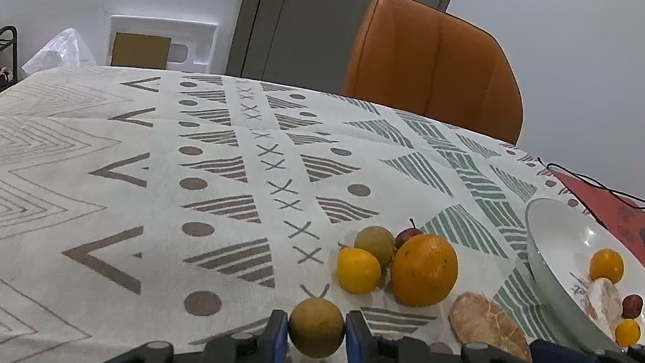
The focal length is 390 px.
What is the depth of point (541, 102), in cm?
106.6
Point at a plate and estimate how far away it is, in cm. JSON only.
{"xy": [563, 238], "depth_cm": 33.4}
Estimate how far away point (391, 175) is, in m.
0.33
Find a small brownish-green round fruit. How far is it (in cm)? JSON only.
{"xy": [315, 323], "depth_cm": 14.3}
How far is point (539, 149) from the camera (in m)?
1.08
